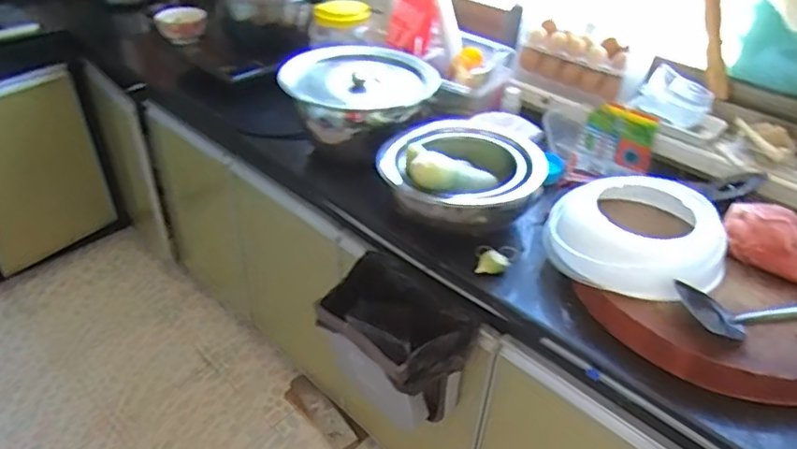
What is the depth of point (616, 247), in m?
0.81
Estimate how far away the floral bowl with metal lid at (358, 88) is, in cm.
118.0
